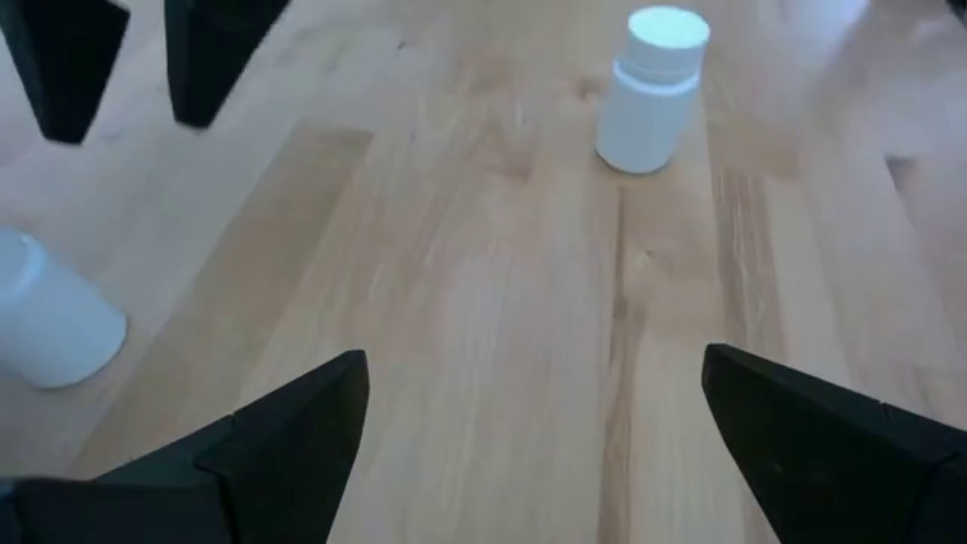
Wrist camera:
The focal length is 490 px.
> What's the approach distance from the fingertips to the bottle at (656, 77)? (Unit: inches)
That'd be 5.4 inches.
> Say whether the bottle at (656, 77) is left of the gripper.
No.
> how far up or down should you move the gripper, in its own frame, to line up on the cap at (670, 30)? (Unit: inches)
The gripper should go 3.3 inches up.
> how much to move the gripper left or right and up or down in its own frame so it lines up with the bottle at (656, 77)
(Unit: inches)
You'd move 2.5 inches right and 2.6 inches up.
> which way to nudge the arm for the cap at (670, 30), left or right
I'd say right.
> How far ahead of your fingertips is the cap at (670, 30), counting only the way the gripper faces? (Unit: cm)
Looks like 13.9 centimetres.
